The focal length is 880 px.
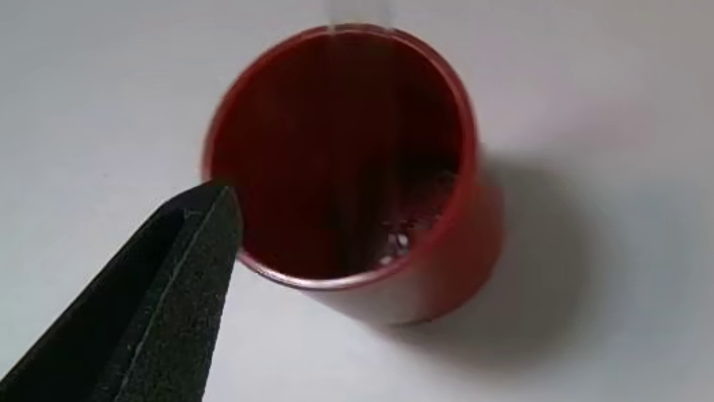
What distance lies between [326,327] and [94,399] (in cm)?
25.8

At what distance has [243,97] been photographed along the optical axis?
0.906ft

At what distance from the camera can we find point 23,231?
1.305 feet

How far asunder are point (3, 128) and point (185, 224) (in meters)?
0.336

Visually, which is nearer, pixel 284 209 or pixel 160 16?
pixel 284 209

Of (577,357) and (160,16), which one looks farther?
(160,16)

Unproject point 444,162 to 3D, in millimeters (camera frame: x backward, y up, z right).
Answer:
(-332, 15, 34)

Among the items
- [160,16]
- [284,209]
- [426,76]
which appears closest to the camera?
[426,76]

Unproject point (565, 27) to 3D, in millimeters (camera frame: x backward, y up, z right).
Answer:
(-351, 71, 85)

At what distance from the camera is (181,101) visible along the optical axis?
0.395m

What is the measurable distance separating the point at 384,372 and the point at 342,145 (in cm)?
8.5

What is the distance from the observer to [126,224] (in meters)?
0.383

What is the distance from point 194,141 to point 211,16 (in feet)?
0.193

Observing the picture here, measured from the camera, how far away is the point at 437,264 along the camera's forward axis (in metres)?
0.259

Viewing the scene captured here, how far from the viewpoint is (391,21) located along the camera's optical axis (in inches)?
14.61

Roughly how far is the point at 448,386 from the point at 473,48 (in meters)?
0.138

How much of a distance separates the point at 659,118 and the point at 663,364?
0.095 meters

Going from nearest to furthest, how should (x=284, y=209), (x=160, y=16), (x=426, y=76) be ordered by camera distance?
(x=426, y=76) < (x=284, y=209) < (x=160, y=16)

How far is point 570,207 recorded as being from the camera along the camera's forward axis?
1.073 ft

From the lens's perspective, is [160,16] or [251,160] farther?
[160,16]

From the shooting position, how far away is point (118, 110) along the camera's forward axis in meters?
0.403

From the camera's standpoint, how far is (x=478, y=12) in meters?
0.365

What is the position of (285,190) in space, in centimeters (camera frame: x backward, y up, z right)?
(-31.0, 0.3, -2.3)
